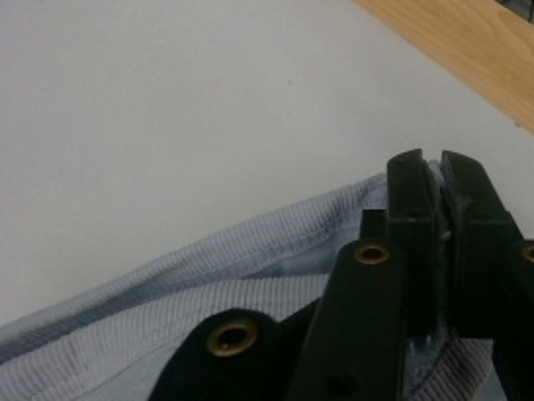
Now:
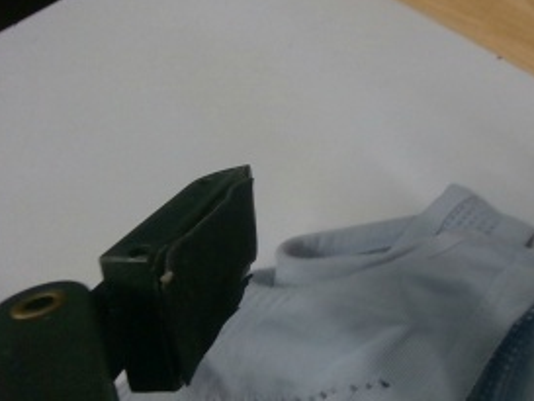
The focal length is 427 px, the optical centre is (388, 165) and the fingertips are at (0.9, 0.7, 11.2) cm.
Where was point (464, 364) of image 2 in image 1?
out of view
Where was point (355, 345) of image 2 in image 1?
out of view
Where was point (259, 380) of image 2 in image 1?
out of view
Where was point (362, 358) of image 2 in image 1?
out of view
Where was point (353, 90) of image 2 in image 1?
[364, 147]
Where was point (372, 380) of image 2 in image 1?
out of view
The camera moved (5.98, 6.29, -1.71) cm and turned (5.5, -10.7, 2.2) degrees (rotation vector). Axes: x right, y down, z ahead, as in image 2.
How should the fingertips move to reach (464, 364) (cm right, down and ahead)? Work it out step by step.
In image 1: out of view, so can't triangulate
Estimated depth: about 14.4 cm
Right of the camera = (x - centre x) * depth / focal length = (464 - 388) * 14.4 / 427 = 2.6 cm
Down from the camera = (y - centre y) * depth / focal length = (364 - 165) * 14.4 / 427 = 6.7 cm
Offset = (right, down, depth) - fingertips = (2.6, 6.7, 14.4) - (0.9, 0.7, 11.2) = (1.7, 6.0, 3.2) cm
Between the fingers? no
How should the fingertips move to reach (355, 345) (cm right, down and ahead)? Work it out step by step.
In image 1: out of view, so can't triangulate
Estimated depth: about 15.0 cm
Right of the camera = (x - centre x) * depth / focal length = (355 - 388) * 15.0 / 427 = -1.2 cm
Down from the camera = (y - centre y) * depth / focal length = (345 - 165) * 15.0 / 427 = 6.3 cm
Offset = (right, down, depth) - fingertips = (-1.2, 6.3, 15.0) - (0.9, 0.7, 11.2) = (-2.1, 5.6, 3.8) cm
Between the fingers? no
